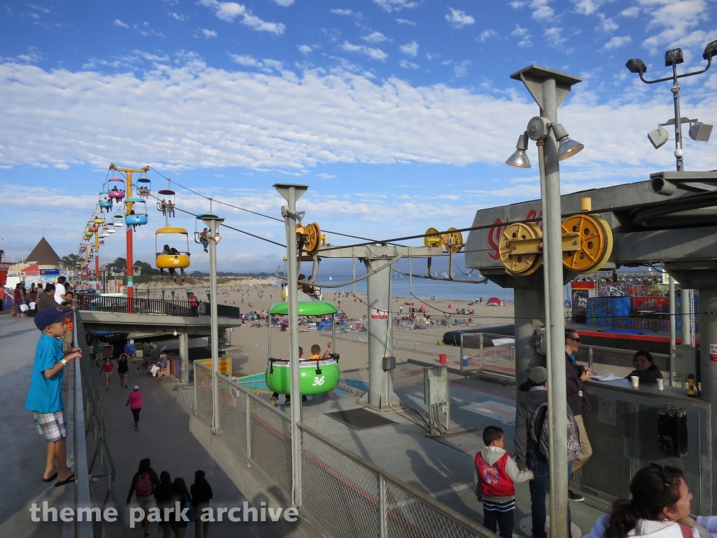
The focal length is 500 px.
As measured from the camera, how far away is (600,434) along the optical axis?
6461 millimetres

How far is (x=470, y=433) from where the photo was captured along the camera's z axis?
9.27m

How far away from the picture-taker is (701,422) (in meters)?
5.57

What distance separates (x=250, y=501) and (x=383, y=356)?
4461 millimetres

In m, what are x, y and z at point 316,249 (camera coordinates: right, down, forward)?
(-0.79, -0.36, 9.35)

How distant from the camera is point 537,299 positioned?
24.5 feet

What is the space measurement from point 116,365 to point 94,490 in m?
27.4

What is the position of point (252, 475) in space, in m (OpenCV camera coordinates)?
(-1.64, 3.20, 7.73)

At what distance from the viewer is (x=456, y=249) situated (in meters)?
10.9

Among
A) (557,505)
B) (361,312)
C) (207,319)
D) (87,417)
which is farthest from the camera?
(361,312)

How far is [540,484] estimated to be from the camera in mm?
5043

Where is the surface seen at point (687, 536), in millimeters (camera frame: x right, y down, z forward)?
(1694, 1376, 2568)

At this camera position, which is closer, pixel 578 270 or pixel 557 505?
pixel 557 505

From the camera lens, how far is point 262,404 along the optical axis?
7348 mm

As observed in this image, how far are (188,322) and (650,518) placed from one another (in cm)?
2490

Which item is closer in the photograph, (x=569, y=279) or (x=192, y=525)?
(x=569, y=279)

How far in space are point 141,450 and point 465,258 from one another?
10418 millimetres

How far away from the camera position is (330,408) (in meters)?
11.3

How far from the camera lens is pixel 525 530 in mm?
5617

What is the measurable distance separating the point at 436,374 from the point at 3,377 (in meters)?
7.36

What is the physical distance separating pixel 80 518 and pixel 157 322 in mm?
23869

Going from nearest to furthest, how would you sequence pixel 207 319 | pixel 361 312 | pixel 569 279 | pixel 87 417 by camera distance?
pixel 87 417 → pixel 569 279 → pixel 207 319 → pixel 361 312

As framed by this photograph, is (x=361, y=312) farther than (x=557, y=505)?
Yes
